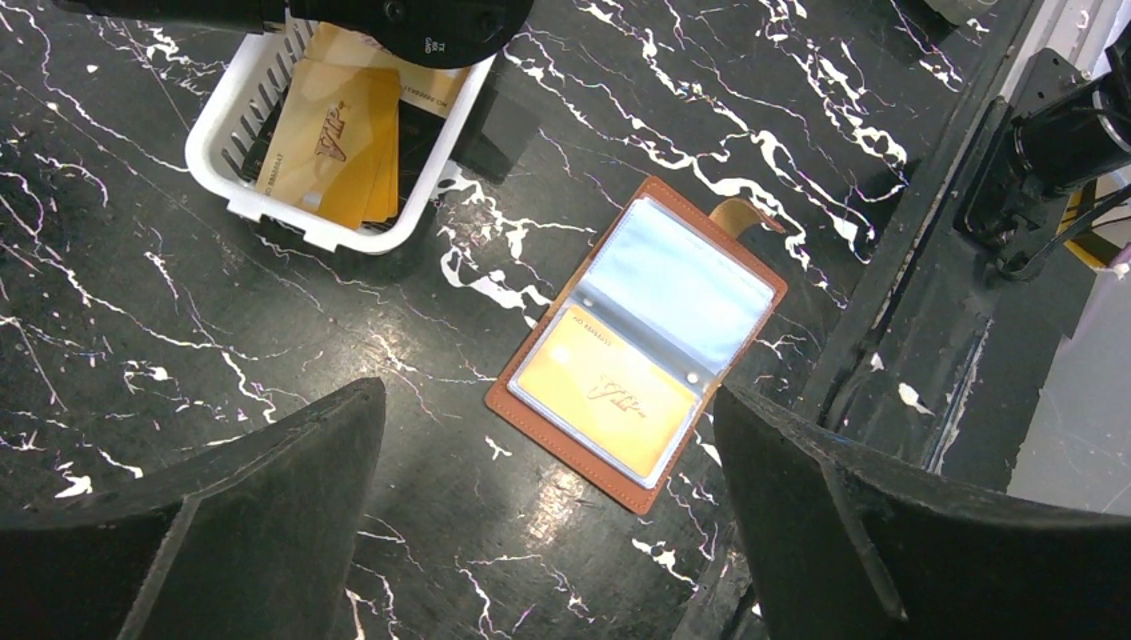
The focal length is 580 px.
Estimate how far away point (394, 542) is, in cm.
27.7
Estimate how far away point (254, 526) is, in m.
0.086
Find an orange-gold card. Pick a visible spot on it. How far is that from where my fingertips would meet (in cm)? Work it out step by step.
Where the fingertips would meet: at (545, 394), depth ≈ 14.9 cm
Orange-gold card: at (587, 376), depth ≈ 30.5 cm
Forward = object depth − fingertip depth = 30.5 − 14.9 = 15.6 cm
Right of the fingertips ≈ 1.9 cm
Down from the fingertips ≈ 0.9 cm
Straight-line distance = √(forward² + right² + down²) = √(15.6² + 1.9² + 0.9²) = 15.7 cm
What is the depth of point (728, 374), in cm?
33.8
